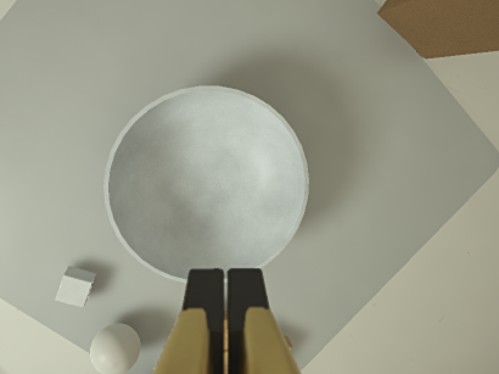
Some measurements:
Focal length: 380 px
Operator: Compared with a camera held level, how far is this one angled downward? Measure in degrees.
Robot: Approx. 72°.
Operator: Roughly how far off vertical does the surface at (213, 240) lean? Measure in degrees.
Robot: Approx. 50°.
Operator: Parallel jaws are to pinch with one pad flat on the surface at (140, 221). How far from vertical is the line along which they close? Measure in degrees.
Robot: Approx. 51°.
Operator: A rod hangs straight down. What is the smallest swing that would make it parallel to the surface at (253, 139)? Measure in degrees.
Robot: Approx. 52°.
